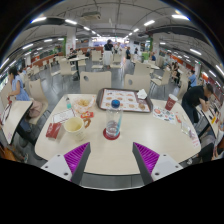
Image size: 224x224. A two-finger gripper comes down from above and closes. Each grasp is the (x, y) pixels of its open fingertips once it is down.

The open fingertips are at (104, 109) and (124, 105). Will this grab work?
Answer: Yes

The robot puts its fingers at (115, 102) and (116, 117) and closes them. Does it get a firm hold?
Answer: Yes

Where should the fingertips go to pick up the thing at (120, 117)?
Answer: [[104, 107], [126, 107]]

